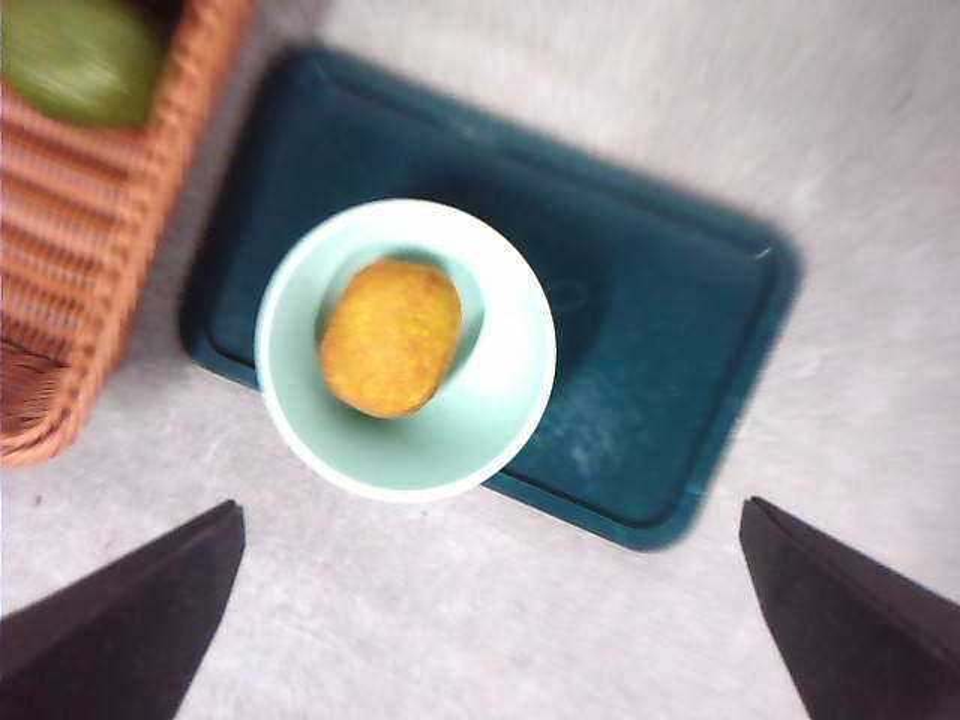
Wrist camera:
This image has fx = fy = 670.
hmm, the mint-green bowl at column 435, row 453... left of my hand or right? Answer: Left.
How far left/right, up/down and in/out from the fingertips is the green fruit at column 84, row 59? Answer: Left by 162 mm, then up by 86 mm, then forward by 190 mm.
Forward distance along the approach axis, fingertips to the mint-green bowl at column 435, row 453? Answer: Approximately 155 mm.
